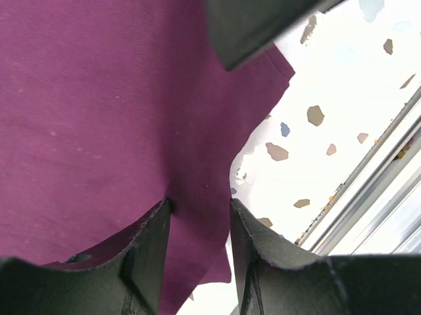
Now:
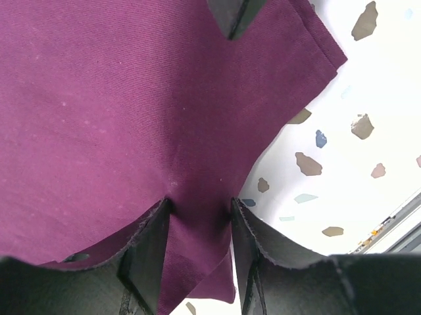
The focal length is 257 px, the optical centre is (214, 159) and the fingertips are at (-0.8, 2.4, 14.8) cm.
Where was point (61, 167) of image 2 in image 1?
[56, 191]
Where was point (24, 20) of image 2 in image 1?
[3, 55]
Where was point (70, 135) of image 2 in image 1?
[63, 162]
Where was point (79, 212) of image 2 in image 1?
[77, 232]
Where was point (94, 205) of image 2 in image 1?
[92, 222]
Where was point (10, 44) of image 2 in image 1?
out of view
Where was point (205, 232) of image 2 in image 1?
[204, 228]
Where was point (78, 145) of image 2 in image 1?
[73, 170]
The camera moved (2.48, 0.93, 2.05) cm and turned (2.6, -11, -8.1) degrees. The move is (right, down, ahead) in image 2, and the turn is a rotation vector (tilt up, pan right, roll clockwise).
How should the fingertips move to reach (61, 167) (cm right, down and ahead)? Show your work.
In image 1: (56, 191)
Lens distortion: small
With the camera's turn undone = (56, 191) rotated by (-2.6, 11, 8.1) degrees = (113, 182)
Parallax in x = 113 - 61 = 52 px
Pixels from centre = 113 - 214 = -101 px
Depth = (focal length · move right - pixels from centre · move ahead) / parallax = (257 · 2.48 - (-101) · 2.05) / 52 = (637.36 - (-207.05)) / 52 = 844.41 / 52 = 16.2 cm
Right of the camera ≈ -9.8 cm
Down from the camera ≈ 0.5 cm
From the fingertips = (right, down, depth) - fingertips = (-9.8, 0.5, 16.2) - (-0.8, 2.4, 14.8) = (-9.0, -1.9, 1.4) cm
If I closed now, would that point be between the fingertips? no
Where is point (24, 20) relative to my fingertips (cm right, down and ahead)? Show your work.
In image 1: (3, 55)
Lens distortion: small
With the camera's turn undone = (3, 55) rotated by (-2.6, 11, 8.1) degrees = (91, 58)
Parallax in x = 91 - 24 = 67 px
Pixels from centre = 91 - 214 = -123 px
Depth = (focal length · move right - pixels from centre · move ahead) / parallax = (257 · 2.48 - (-123) · 2.05) / 67 = (637.36 - (-252.15)) / 67 = 889.51 / 67 = 13.3 cm
Right of the camera ≈ -10.0 cm
Down from the camera ≈ -7.3 cm
From the fingertips = (right, down, depth) - fingertips = (-10.0, -7.3, 13.3) - (-0.8, 2.4, 14.8) = (-9.2, -9.7, -1.5) cm
If I closed now, would that point be between the fingertips? no
